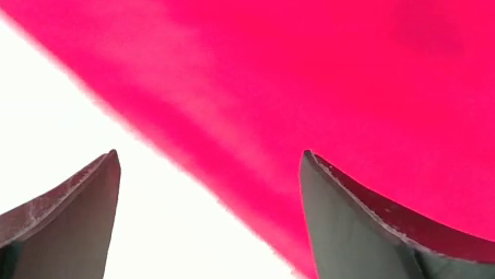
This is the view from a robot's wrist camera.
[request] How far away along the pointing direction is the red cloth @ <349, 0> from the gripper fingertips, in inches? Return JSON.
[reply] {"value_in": 3.0}
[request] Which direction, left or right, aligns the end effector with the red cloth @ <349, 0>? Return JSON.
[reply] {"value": "right"}
